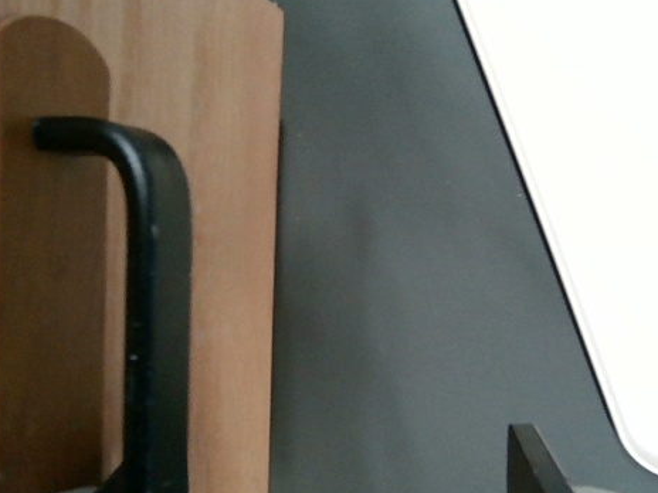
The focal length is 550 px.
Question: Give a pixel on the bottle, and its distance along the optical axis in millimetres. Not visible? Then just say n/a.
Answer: n/a

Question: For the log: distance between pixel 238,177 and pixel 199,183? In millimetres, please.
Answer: 23

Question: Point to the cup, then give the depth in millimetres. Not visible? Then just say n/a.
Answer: n/a

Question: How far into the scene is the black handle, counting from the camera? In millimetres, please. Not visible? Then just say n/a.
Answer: 110

